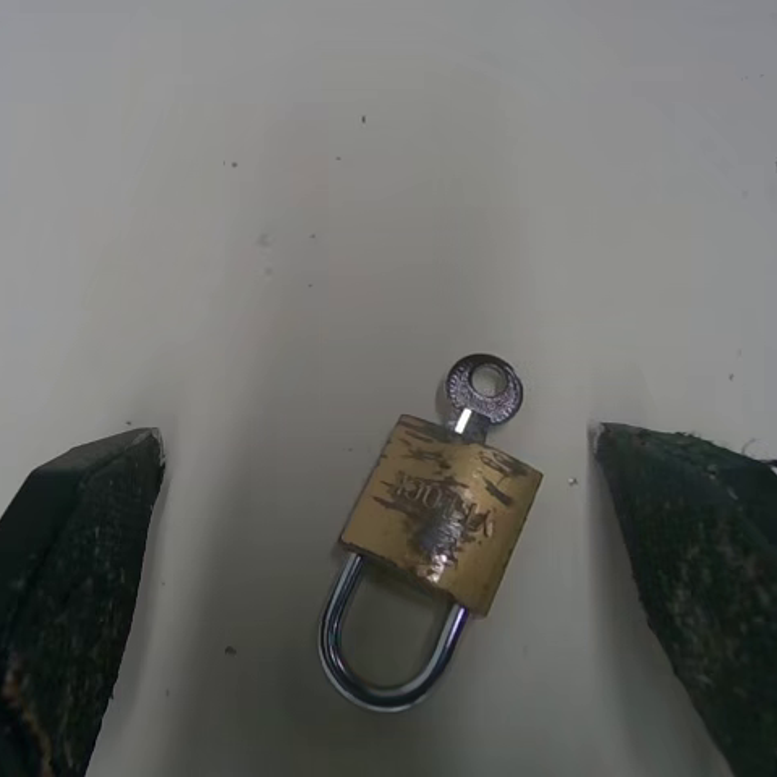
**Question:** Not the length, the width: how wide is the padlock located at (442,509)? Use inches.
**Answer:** 0.9 inches

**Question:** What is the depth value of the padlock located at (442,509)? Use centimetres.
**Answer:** 9.1 centimetres

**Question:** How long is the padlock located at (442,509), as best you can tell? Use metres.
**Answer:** 0.056 metres

